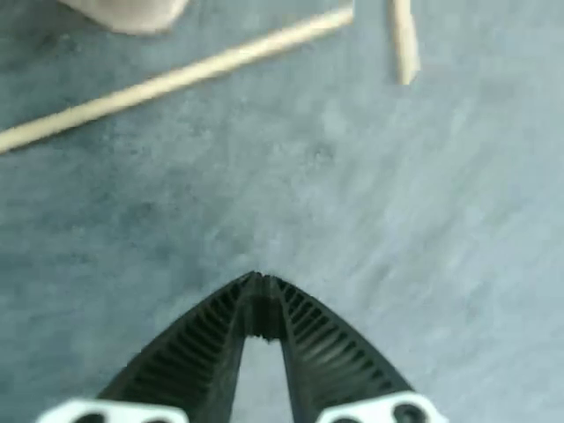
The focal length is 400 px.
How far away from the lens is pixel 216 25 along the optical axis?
0.494ft

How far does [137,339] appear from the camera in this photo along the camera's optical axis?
0.130 m

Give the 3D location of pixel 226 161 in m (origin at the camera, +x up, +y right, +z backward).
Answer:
(0.018, -0.024, -0.145)

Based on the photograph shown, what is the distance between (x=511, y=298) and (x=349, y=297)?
0.071 meters

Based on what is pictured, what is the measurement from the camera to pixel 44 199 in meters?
0.129

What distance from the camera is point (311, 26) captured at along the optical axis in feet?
0.516

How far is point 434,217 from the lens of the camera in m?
0.161

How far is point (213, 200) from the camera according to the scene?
0.142m

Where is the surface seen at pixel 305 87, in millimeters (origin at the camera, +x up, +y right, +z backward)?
(48, 5, -155)

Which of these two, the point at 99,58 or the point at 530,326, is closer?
the point at 99,58

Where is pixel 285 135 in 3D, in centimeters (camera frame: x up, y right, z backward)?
(2.9, -0.3, -15.1)

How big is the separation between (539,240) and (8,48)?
0.216m

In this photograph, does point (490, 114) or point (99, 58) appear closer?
point (99, 58)

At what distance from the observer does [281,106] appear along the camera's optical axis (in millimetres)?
152

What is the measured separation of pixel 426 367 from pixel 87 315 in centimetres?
12.2

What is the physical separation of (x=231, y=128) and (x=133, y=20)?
1.98 inches

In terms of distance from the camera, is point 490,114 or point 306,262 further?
point 490,114

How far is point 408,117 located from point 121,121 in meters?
0.110

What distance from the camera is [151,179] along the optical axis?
0.453 ft

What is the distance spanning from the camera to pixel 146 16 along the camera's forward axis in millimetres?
142

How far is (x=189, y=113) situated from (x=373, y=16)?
87 millimetres
